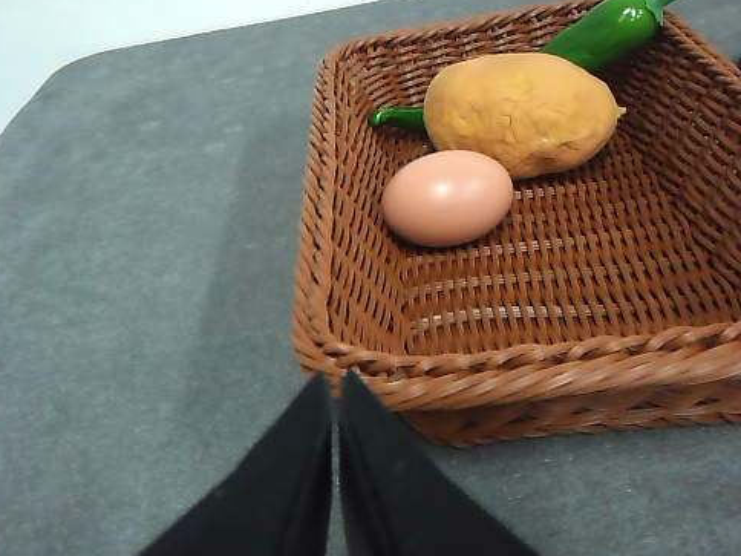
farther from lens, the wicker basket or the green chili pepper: The green chili pepper.
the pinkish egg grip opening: 5.8 cm.
